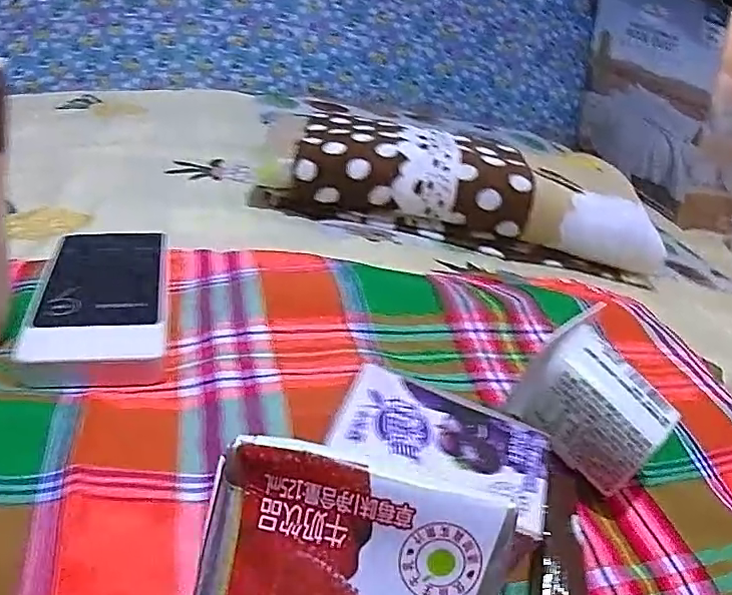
nearer of the surface at x=404, y=361 and the surface at x=45, y=91 = The surface at x=404, y=361
farther from viewpoint the surface at x=37, y=484 vs the surface at x=189, y=24 = The surface at x=189, y=24
larger camera distance the surface at x=199, y=74 or the surface at x=69, y=475 = The surface at x=199, y=74
depth to the surface at x=7, y=290 = 27.1 centimeters
the surface at x=199, y=74 ↔ the surface at x=189, y=24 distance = 11.6 centimeters
straight-line distance the surface at x=37, y=484 to the surface at x=404, y=361 = 17.6 centimeters
